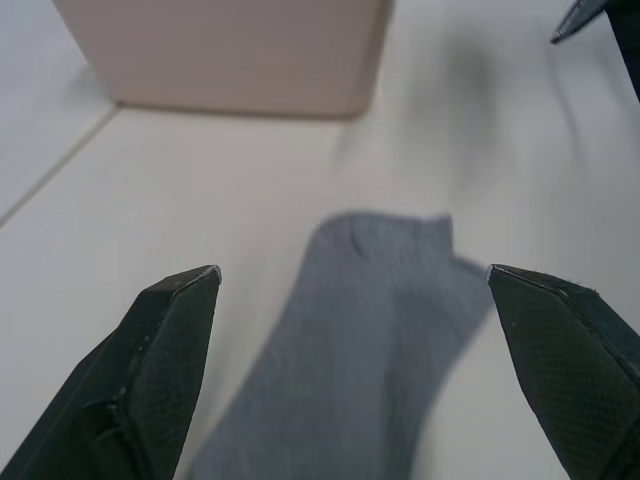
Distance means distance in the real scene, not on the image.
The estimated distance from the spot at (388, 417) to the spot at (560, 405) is 10 centimeters.
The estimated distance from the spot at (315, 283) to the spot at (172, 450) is 14 centimeters.
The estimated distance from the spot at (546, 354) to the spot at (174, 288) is 7 centimeters.
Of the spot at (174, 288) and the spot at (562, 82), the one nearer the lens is the spot at (174, 288).
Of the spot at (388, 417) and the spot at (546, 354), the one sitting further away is the spot at (388, 417).
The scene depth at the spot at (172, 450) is 7 centimeters.
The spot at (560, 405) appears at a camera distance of 7 centimeters.
